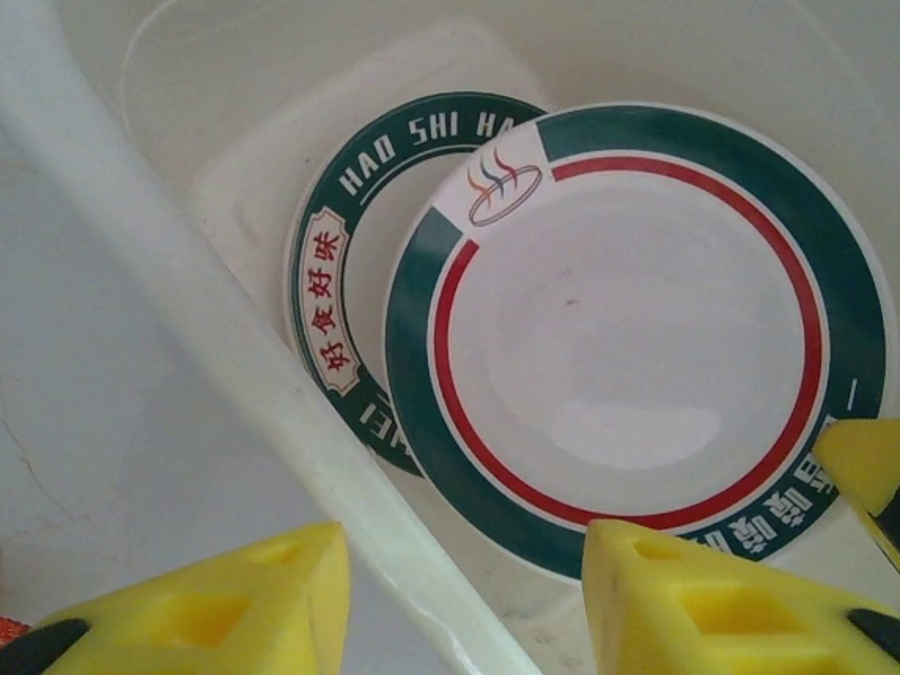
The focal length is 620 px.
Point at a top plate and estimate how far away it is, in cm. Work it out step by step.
Pixel: (638, 306)
Endpoints: (385, 362), (888, 311)
Size in pixels = sqrt((888 - 385)^2 + (362 - 311)^2) = 506 px
Actual size ≈ 18.6 cm
Depth = focal length * actual size / size in pixels = 620 * 18.6 / 506 = 22.8 cm
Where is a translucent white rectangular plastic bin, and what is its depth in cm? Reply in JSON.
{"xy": [173, 77], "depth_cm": 26.1}
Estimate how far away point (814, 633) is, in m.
0.059
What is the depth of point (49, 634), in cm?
6.1
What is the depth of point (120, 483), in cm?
25.0
